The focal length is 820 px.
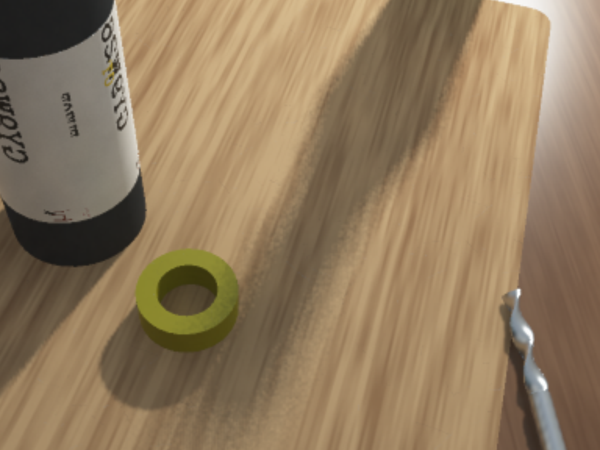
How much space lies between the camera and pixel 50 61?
346 mm

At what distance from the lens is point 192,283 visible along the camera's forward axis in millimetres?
455

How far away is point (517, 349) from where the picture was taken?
43.8 centimetres

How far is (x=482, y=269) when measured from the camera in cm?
47.3

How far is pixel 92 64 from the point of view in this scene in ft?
1.189
